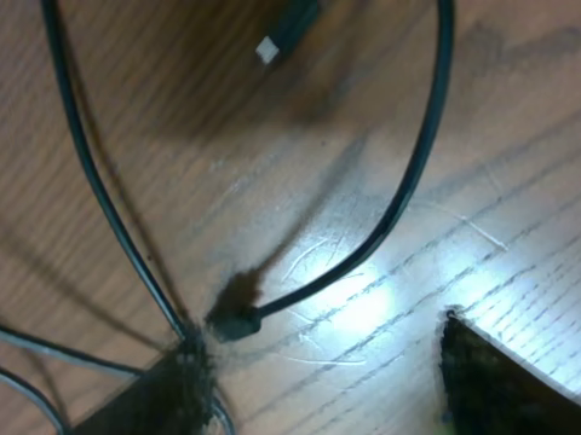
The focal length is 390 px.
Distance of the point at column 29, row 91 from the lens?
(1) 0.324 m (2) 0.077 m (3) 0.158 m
(3)
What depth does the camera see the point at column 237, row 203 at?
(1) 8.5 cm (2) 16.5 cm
(2)
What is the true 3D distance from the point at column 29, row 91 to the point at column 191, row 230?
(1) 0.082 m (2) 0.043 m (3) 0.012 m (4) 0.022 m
(1)
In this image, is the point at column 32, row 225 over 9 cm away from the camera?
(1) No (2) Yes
(2)
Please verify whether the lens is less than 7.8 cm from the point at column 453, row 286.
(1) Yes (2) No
(2)
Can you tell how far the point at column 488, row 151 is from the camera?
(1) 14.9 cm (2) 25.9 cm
(1)
